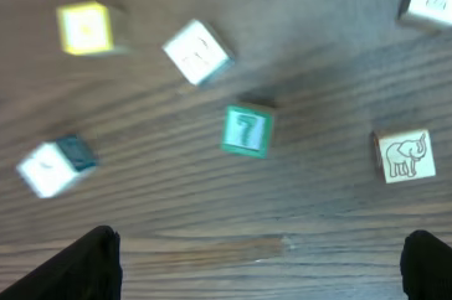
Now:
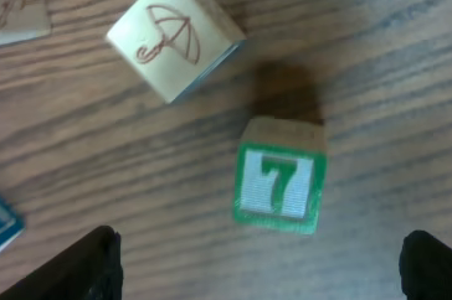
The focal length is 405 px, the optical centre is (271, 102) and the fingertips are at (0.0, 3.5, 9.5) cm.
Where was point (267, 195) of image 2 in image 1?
[239, 136]
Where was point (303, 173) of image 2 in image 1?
[259, 125]
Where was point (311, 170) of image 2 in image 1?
[263, 124]
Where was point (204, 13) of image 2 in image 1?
[214, 40]
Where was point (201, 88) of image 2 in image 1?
[210, 84]
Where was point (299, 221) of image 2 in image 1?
[256, 151]
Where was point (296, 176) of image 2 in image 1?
[255, 127]
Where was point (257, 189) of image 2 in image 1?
[234, 133]
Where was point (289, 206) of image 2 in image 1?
[251, 143]
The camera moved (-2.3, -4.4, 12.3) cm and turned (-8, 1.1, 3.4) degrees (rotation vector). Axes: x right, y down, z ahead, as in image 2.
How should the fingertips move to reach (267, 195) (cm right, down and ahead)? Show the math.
In image 1: (239, 136)
Lens distortion: small
Corrected for the turn = (239, 136) rotated by (8, -1.1, -3.4) degrees = (232, 81)
Parallax in y = 81 - 195 = -114 px
Pixels from centre = 81 - 102 = -21 px
Depth = (focal length × move down - pixels from centre × move ahead) / parallax = (405 × (-4.4) - (-21) × 12.3) / (-114) = (-1782 - (-258.3)) / (-114) = -1523.7 / (-114) = 13.4 cm
Right of the camera = (x - centre x) × depth / focal length = (267 - 271) × 13.4 / 405 = -0.1 cm
Down from the camera = (y - centre y) × depth / focal length = (195 - 102) × 13.4 / 405 = 3.1 cm
From the fingertips = (right, down, depth) - fingertips = (-0.1, 3.1, 13.4) - (0.0, 3.5, 9.5) = (-0.1, -0.4, 3.9) cm
Is that point where the fingertips would close? no
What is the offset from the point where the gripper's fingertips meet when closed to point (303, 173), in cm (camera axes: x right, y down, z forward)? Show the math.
In image 1: (259, 125)
Lens distortion: small
Corrected for the turn = (259, 125) rotated by (8, -1.1, -3.4) degrees = (251, 69)
Parallax in y = 69 - 173 = -104 px
Pixels from centre = 69 - 102 = -33 px
Depth = (focal length × move down - pixels from centre × move ahead) / parallax = (405 × (-4.4) - (-33) × 12.3) / (-104) = (-1782 - (-405.9)) / (-104) = -1376.1 / (-104) = 13.2 cm
Right of the camera = (x - centre x) × depth / focal length = (303 - 271) × 13.2 / 405 = 1.0 cm
Down from the camera = (y - centre y) × depth / focal length = (173 - 102) × 13.2 / 405 = 2.3 cm
From the fingertips = (right, down, depth) - fingertips = (1.0, 2.3, 13.2) - (0.0, 3.5, 9.5) = (1.0, -1.2, 3.7) cm
Is that point where the fingertips would close? no
